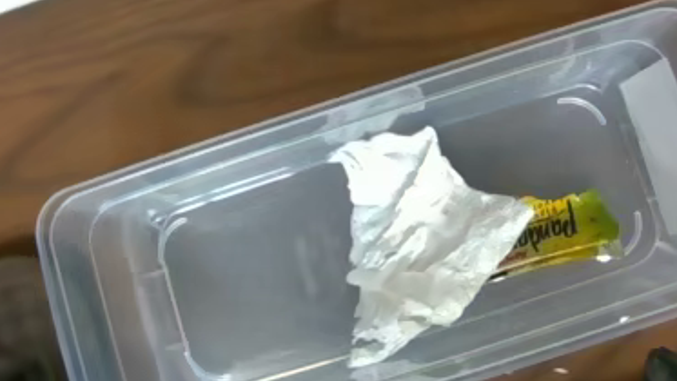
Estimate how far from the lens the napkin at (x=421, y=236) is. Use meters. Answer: The distance from the camera to the napkin at (x=421, y=236) is 0.322m.
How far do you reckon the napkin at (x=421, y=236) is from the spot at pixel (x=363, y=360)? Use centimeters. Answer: Going straight from the napkin at (x=421, y=236) to the spot at pixel (x=363, y=360) covers 7.3cm.
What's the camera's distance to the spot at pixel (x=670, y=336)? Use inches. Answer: The spot at pixel (x=670, y=336) has a depth from the camera of 13.6in.
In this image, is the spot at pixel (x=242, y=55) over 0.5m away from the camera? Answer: no
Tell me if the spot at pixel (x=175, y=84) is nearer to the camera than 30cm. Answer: no
